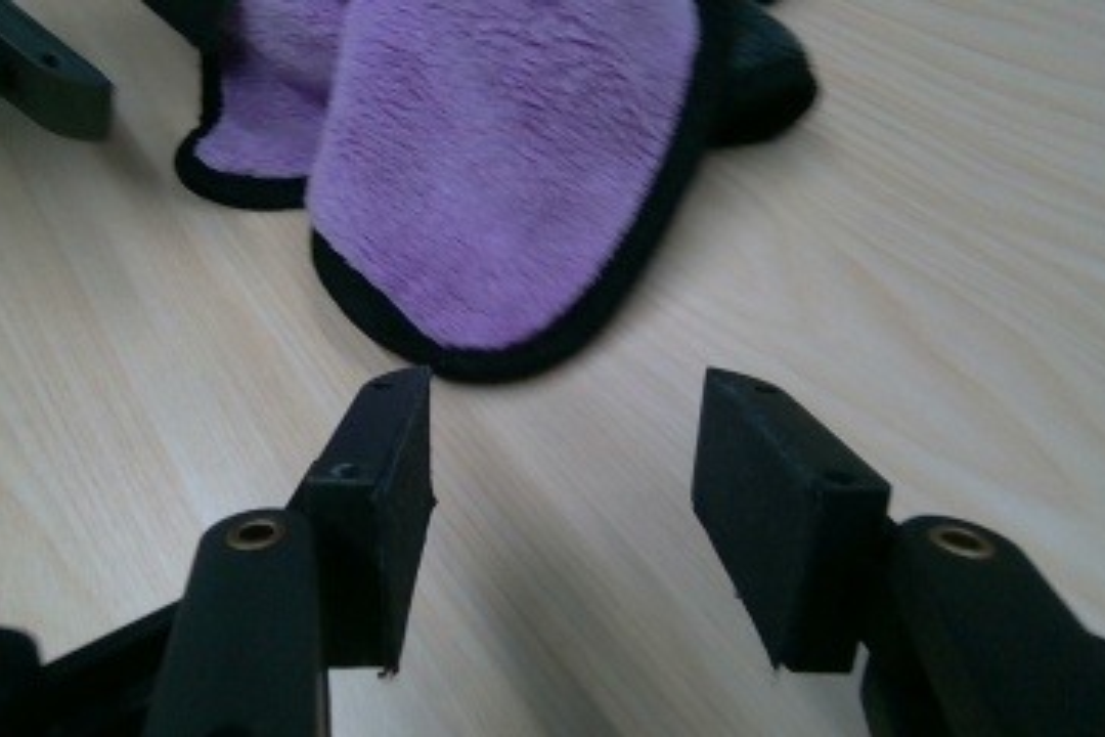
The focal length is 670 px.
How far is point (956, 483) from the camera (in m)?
0.126
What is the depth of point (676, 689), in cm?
11.2
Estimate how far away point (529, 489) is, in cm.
13.4
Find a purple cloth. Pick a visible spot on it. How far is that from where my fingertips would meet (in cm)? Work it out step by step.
Where the fingertips would meet: pixel (552, 407), depth ≈ 11.2 cm
Purple cloth: pixel (507, 99), depth ≈ 16.1 cm
Forward = object depth - fingertip depth = 16.1 - 11.2 = 4.9 cm
Right of the fingertips ≈ -0.7 cm
Down from the fingertips ≈ -7.1 cm
Distance = sqrt(forward^2 + right^2 + down^2) = sqrt(4.9^2 + (-0.7)^2 + (-7.1)^2) = 8.7 cm
